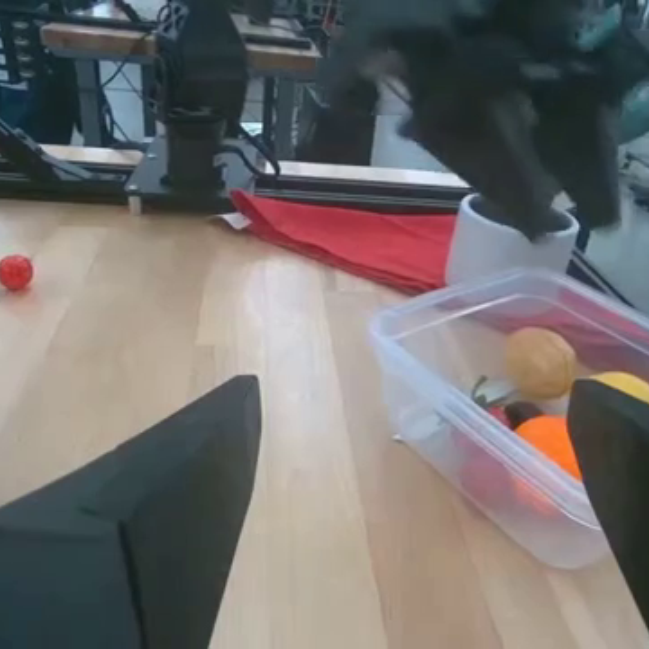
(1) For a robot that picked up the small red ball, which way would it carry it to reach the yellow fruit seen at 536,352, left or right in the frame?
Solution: right
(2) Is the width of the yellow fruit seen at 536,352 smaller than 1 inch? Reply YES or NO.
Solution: NO
